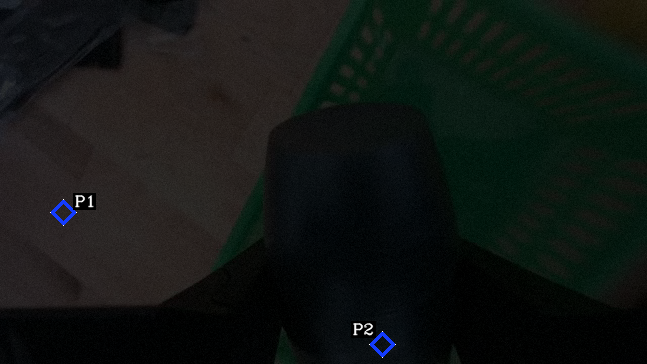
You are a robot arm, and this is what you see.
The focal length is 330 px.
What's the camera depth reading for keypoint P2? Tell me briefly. Approximately 70 mm.
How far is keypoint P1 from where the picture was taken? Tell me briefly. Maybe 215 mm.
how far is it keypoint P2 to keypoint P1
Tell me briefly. Around 237 mm.
